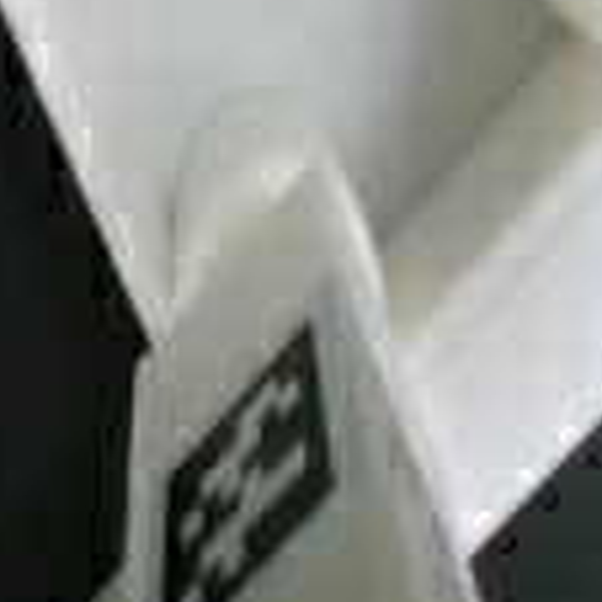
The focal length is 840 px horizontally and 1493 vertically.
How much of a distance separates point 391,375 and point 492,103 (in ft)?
0.204

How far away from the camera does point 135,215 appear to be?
12.9 cm

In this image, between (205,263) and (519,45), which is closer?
(205,263)

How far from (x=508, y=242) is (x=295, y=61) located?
4.1cm

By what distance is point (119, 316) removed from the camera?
154 mm

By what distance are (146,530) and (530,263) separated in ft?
0.224

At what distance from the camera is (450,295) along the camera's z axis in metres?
0.134

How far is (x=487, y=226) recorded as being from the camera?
138 millimetres

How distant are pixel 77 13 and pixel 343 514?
0.284 ft

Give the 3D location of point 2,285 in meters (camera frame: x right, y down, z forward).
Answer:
(-0.054, -0.002, 0.150)

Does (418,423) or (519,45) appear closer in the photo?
(418,423)

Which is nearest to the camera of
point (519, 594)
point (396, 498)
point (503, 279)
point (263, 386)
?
point (396, 498)

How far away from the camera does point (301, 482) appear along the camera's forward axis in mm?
80

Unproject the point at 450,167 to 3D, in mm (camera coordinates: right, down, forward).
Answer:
(27, -14, 156)

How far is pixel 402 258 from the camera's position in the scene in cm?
15.0

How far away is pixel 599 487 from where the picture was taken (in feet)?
0.578

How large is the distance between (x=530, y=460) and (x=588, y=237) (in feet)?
0.072

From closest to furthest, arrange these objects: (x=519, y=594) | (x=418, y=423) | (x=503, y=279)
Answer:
(x=418, y=423) < (x=503, y=279) < (x=519, y=594)

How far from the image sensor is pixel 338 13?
0.148 metres

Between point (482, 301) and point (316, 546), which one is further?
point (482, 301)

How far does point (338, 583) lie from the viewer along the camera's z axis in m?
0.070

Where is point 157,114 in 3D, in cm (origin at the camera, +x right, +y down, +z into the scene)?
(-2.5, -1.8, 14.7)

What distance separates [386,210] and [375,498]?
0.283ft
